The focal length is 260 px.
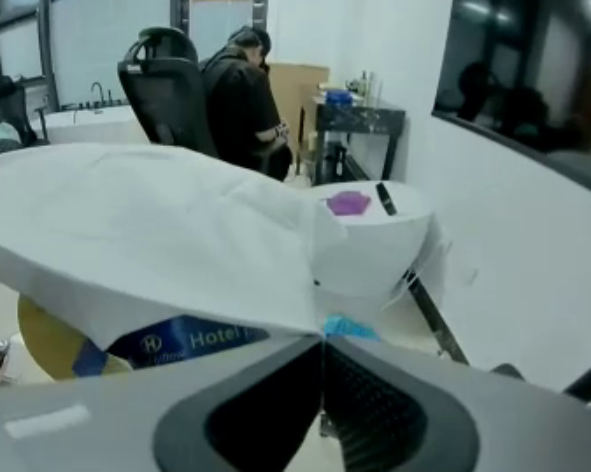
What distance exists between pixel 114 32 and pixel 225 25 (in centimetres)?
119.6

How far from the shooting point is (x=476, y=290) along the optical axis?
0.86 meters

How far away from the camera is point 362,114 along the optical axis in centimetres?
125.1

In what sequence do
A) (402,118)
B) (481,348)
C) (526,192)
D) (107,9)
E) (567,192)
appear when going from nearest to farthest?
(567,192) → (526,192) → (481,348) → (402,118) → (107,9)

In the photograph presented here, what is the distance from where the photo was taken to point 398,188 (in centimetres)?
120.5

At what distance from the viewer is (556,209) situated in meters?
0.52

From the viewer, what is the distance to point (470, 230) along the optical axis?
87.8 centimetres

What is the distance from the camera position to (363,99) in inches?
61.26

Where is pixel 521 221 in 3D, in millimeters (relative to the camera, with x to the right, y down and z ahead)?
(689, -27, 645)

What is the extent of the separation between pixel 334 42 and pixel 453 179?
1764 millimetres

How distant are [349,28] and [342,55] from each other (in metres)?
0.23

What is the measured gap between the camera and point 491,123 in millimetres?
291

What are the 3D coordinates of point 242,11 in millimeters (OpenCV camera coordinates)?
(-576, -2171, 2068)

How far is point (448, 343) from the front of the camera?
3.345ft

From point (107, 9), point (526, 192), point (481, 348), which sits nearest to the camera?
point (526, 192)

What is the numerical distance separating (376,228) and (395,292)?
19.13 inches

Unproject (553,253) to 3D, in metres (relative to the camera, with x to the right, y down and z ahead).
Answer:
(0.705, 0.069, 0.540)

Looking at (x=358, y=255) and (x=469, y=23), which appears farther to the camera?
(x=358, y=255)

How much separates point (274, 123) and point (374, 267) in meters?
0.78

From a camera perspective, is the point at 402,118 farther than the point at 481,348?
Yes

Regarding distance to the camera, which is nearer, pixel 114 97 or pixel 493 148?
pixel 493 148

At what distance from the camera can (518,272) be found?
66.8cm

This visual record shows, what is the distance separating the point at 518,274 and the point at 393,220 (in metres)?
0.50
